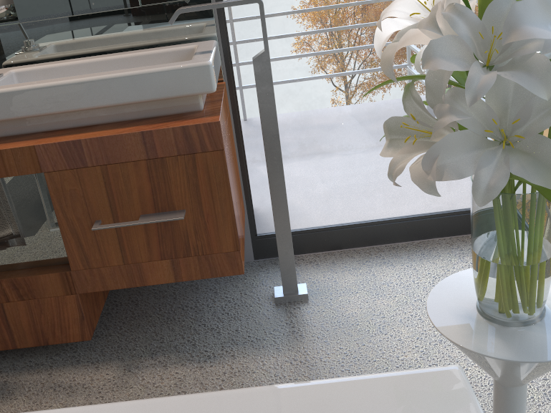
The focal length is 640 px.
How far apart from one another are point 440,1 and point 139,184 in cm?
108

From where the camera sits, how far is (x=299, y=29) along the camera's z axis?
4274 mm

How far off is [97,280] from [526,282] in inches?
49.3

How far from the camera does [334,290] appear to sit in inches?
86.0

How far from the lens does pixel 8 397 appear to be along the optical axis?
1.86 m

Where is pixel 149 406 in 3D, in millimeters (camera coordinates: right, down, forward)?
(-201, 319, 1011)

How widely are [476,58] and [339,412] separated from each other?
1.89 ft

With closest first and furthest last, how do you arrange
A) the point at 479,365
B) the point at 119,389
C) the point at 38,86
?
1. the point at 479,365
2. the point at 38,86
3. the point at 119,389

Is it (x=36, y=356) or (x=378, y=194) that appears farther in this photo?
(x=378, y=194)

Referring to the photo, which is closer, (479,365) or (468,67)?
(468,67)

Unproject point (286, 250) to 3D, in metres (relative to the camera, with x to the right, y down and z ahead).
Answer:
(0.03, 0.14, 2.08)

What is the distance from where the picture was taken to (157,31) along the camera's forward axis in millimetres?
2046

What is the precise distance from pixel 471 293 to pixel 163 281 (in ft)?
3.19

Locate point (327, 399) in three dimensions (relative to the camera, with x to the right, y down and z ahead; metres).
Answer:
(0.08, 0.30, 0.98)

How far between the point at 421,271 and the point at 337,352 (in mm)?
517

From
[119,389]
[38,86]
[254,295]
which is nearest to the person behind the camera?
[38,86]

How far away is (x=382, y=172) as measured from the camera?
7252 mm

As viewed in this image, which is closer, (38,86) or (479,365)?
(479,365)

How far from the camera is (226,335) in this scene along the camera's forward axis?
6.61 ft

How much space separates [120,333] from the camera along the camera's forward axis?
2092 mm

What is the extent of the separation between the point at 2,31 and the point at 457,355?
1.72 metres

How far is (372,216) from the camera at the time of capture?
22.2 feet

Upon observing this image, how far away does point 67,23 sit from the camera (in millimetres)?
2023
